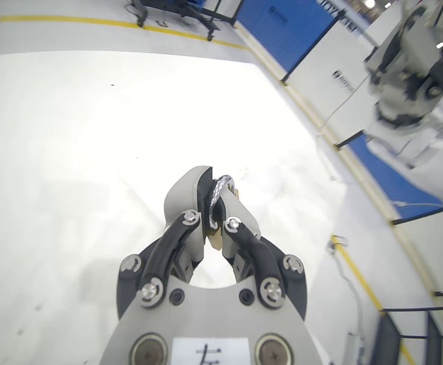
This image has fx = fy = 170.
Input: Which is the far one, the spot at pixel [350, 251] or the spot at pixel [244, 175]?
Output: Of the spot at pixel [350, 251] and the spot at pixel [244, 175], the camera is farther from the spot at pixel [350, 251].
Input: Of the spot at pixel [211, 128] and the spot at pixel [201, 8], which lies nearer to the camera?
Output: Between the spot at pixel [211, 128] and the spot at pixel [201, 8], the lens is nearest to the spot at pixel [211, 128].
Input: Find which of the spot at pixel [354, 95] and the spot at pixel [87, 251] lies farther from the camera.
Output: Of the spot at pixel [354, 95] and the spot at pixel [87, 251], the one farther from the camera is the spot at pixel [354, 95].
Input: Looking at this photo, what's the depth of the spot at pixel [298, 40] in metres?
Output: The distance between the lens and the spot at pixel [298, 40] is 2.50 m.
